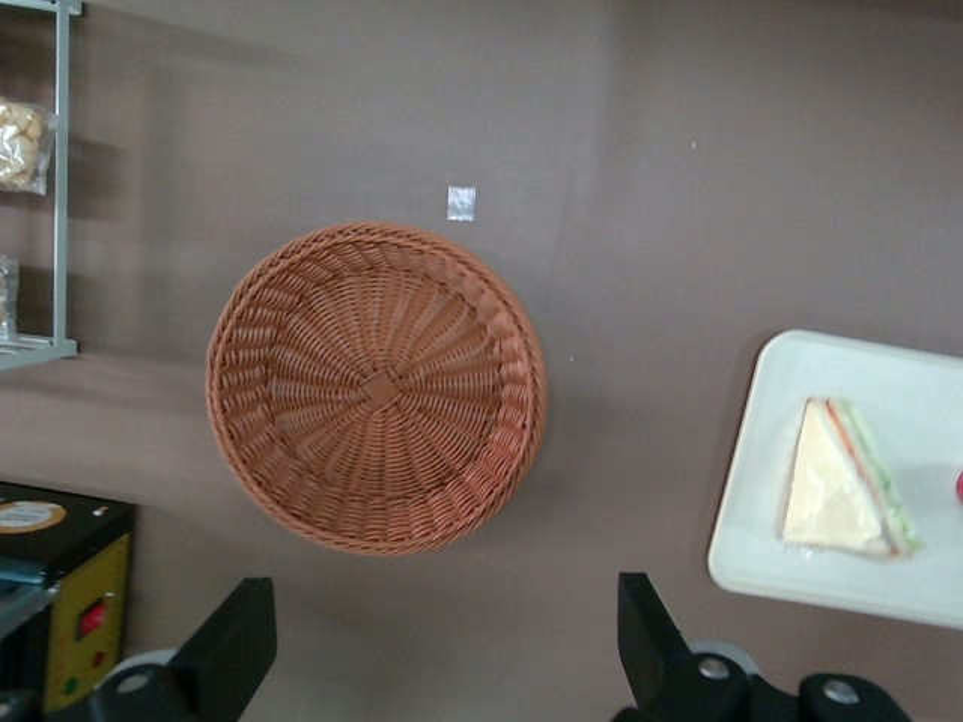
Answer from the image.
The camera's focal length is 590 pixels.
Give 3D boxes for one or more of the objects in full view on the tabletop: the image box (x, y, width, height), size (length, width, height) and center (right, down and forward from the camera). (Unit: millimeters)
- brown wicker basket: [206, 224, 340, 331], [286, 280, 60], [-91, 26, 531] mm

